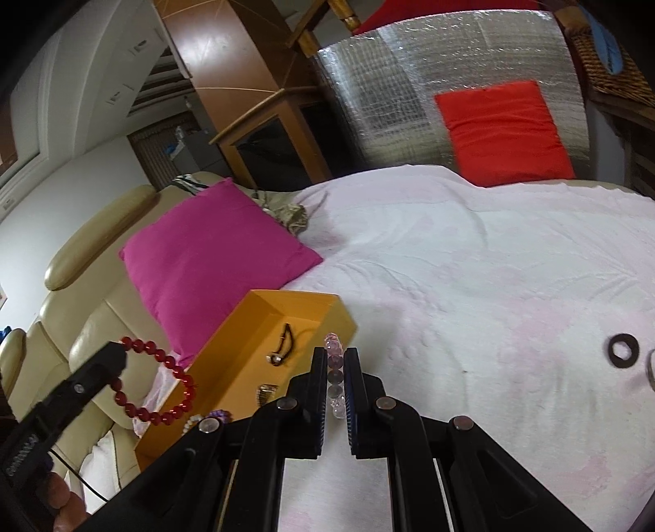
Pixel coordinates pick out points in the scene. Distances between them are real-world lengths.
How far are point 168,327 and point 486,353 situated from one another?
0.536m

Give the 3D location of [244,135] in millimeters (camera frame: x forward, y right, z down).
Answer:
(829, -346, -610)

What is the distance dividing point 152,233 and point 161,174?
13.709ft

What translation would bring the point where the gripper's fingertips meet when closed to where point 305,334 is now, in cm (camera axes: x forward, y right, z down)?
(24.0, -4.0, 3.3)

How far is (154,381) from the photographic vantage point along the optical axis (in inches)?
17.75

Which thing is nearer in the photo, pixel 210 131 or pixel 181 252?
pixel 181 252

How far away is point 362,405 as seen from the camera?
0.080 meters

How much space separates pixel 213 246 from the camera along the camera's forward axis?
48.3 centimetres

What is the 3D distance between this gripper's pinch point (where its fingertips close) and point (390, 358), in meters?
0.171

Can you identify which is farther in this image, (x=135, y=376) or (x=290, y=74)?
(x=290, y=74)

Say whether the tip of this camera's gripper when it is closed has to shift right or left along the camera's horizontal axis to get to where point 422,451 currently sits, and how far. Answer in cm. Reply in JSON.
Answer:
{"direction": "right", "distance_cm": 2.4}

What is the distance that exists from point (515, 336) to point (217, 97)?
1.192 m

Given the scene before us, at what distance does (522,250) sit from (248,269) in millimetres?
498

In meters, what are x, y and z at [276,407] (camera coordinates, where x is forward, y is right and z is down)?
(0.076, -0.018, 0.040)

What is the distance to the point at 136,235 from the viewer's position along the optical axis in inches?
19.04

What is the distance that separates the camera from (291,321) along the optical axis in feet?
1.352

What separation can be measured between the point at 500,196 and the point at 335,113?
2.446ft

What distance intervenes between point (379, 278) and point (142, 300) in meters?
0.505

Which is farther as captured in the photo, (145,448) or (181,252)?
(181,252)

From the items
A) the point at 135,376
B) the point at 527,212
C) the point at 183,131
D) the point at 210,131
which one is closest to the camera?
the point at 527,212

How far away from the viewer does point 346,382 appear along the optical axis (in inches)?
3.85

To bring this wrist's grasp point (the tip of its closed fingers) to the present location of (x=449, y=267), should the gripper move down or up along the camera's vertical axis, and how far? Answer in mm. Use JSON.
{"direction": "up", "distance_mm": 69}

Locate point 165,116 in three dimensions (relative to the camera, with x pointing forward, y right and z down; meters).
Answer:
(3.045, -3.036, -3.144)

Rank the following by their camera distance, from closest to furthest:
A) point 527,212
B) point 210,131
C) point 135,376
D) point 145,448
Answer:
point 145,448 < point 527,212 < point 135,376 < point 210,131

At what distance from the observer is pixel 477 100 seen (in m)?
0.547

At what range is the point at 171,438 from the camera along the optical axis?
29.5 cm

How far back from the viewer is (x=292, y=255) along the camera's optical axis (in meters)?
0.539
